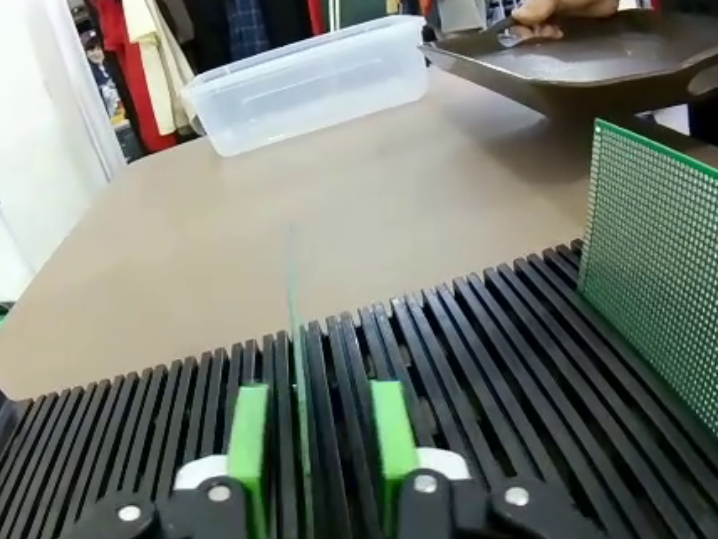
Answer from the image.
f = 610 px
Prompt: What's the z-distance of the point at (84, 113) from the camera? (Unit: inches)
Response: 76.6 in

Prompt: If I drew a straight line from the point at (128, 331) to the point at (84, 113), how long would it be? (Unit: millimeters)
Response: 1872 mm

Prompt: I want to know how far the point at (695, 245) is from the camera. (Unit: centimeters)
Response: 17.0 cm

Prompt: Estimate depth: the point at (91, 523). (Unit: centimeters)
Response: 9.9 cm

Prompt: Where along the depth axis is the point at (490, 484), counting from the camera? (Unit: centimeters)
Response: 17.3 cm

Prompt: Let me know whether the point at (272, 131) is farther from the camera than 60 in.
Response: No

